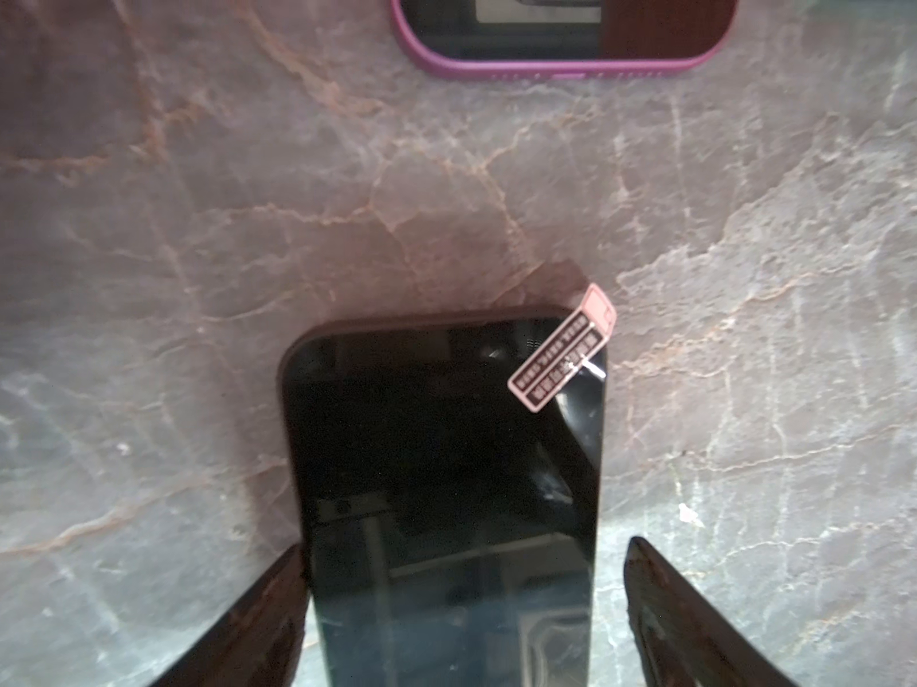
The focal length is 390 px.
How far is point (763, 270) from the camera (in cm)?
10.4
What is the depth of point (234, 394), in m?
0.085
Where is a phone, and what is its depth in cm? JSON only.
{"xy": [474, 39], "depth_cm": 7.3}
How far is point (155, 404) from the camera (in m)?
0.082
